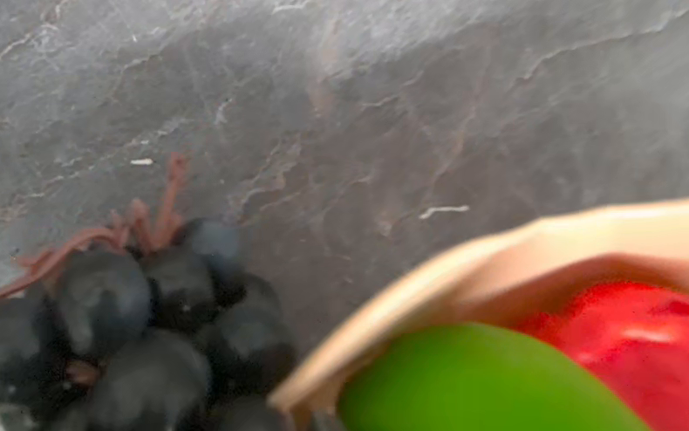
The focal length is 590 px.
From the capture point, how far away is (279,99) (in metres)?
0.160

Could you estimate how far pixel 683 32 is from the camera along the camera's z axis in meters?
0.213

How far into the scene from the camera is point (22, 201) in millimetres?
137

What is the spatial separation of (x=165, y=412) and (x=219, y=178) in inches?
3.25

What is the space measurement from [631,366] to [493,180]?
0.225 feet

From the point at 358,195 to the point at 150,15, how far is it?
0.077 meters

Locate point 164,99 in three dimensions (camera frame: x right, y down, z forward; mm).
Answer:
(-48, -28, 147)

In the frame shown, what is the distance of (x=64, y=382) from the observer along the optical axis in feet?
0.316

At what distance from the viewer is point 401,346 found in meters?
0.124

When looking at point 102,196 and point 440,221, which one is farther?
point 440,221

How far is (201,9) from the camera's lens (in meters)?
0.146

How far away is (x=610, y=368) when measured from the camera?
0.453ft

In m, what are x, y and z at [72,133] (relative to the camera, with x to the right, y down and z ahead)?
(-0.070, -0.019, 0.139)

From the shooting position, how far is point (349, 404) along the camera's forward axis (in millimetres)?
120

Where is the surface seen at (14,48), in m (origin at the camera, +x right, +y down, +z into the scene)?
(-0.082, -0.038, 0.128)

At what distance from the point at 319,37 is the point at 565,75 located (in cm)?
8.1

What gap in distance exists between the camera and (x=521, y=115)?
7.65 inches

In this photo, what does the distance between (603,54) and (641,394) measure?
4.16 inches
